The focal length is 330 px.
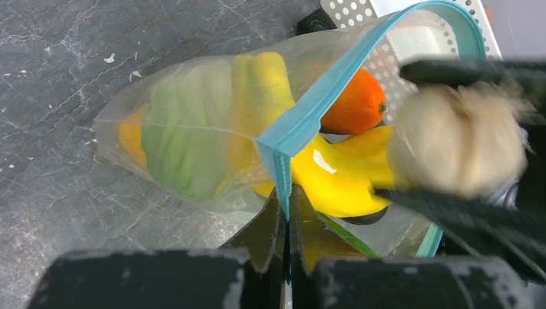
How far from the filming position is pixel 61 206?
11.27 inches

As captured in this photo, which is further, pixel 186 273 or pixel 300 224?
pixel 300 224

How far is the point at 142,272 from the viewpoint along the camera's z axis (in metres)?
0.033

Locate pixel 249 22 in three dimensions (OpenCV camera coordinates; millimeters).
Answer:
(-26, -150, 372)

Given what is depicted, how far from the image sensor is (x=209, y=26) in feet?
1.151

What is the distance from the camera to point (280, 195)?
0.403 feet

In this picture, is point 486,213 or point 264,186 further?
point 264,186

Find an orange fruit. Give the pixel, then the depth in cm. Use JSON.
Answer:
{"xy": [355, 107], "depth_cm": 20.2}

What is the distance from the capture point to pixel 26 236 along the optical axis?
275 mm

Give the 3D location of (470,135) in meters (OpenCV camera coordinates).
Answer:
(0.075, -0.007, 0.120)

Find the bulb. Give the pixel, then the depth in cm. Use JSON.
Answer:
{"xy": [456, 138], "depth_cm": 12.1}

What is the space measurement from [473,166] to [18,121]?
322mm

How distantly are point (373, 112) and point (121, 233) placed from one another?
0.245 m

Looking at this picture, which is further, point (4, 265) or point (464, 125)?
point (4, 265)

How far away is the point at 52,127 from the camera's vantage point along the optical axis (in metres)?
0.286

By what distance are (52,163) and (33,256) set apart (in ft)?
0.250

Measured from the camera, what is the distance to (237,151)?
16.0 cm

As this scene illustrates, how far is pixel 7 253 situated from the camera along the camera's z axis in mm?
270

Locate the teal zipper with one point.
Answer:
(323, 92)

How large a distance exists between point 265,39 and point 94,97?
189 mm

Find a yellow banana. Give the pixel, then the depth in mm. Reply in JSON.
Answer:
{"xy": [342, 183], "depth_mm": 160}
